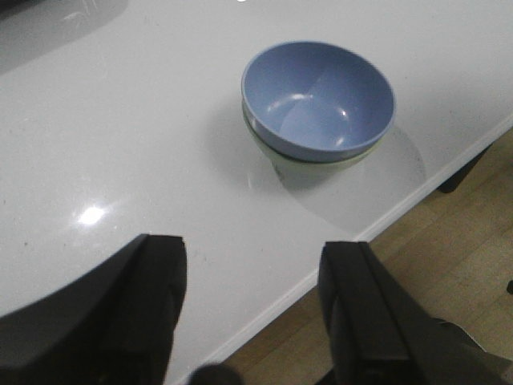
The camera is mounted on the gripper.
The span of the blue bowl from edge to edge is 0.129 metres.
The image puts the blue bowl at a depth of 0.394 metres.
